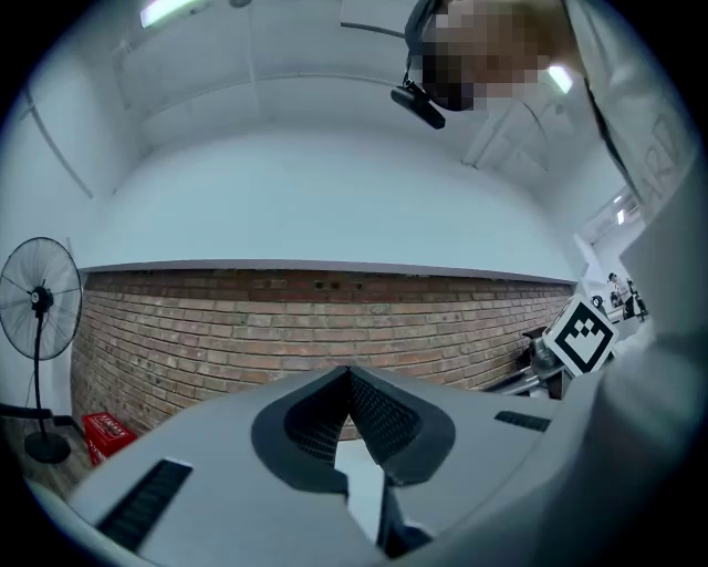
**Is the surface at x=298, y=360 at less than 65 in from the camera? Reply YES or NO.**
YES

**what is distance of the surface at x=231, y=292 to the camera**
Approximately 28.6 in

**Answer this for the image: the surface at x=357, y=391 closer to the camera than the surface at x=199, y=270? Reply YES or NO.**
YES

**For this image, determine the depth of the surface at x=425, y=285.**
Approximately 36.0 in

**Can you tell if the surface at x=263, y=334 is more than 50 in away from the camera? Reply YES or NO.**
NO

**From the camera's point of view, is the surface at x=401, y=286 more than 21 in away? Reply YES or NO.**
YES

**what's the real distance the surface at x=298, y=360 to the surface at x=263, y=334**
Approximately 7.6 in

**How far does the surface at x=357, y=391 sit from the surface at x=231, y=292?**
Approximately 34.8 in

